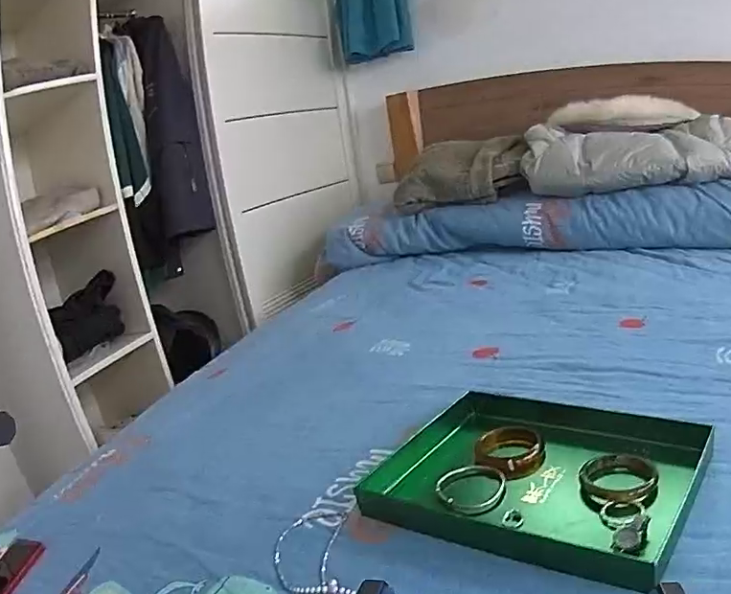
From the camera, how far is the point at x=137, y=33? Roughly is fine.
I'd estimate 164 centimeters.
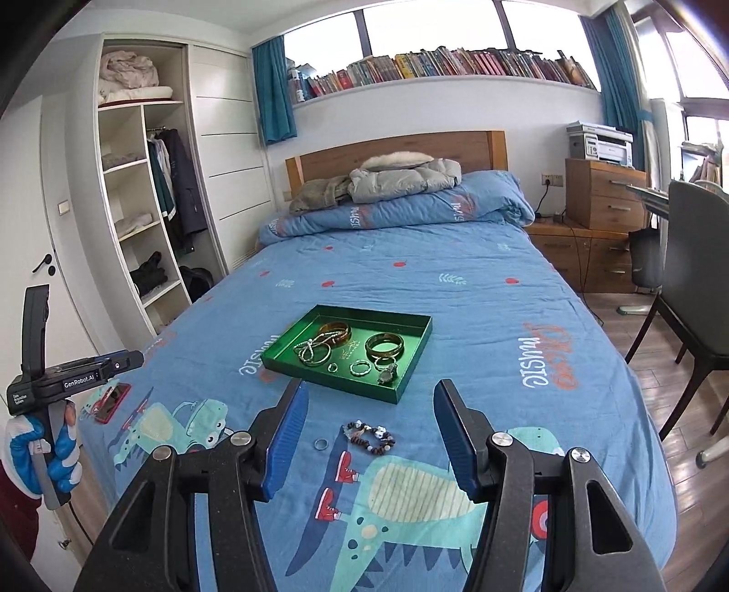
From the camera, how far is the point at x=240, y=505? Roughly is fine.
I'd estimate 5 centimeters.
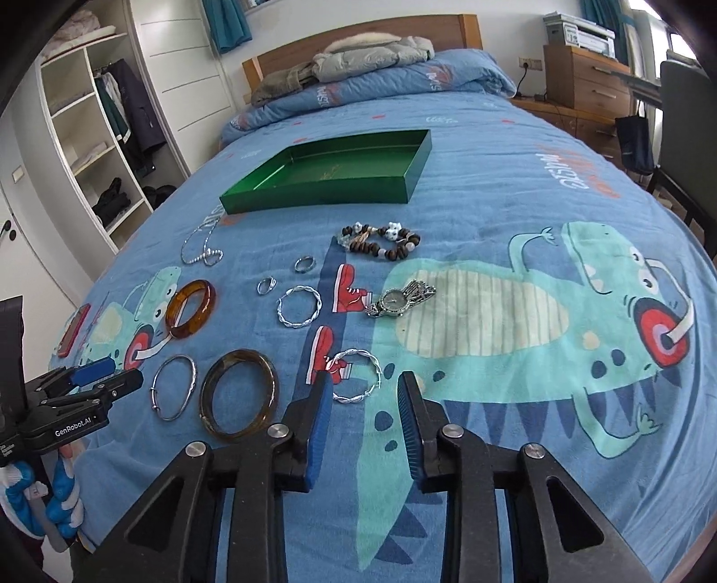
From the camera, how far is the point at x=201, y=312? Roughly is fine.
I'd estimate 25 centimeters.
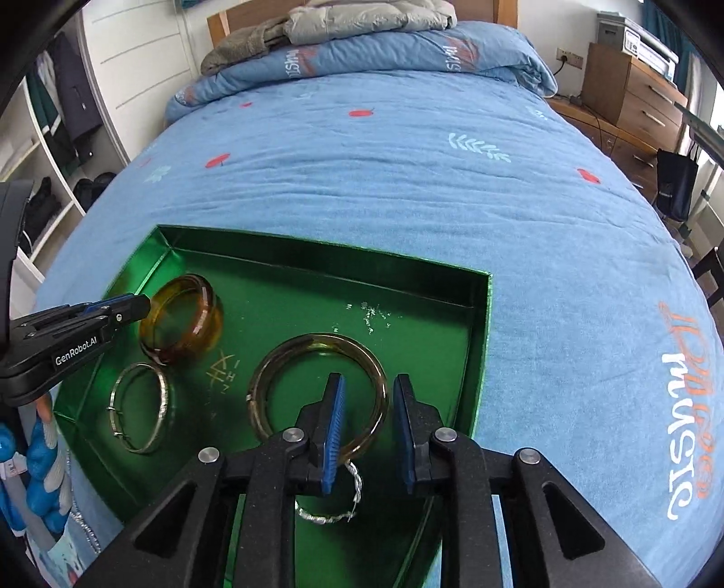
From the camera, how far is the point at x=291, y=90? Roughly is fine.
I'd estimate 60 centimeters.
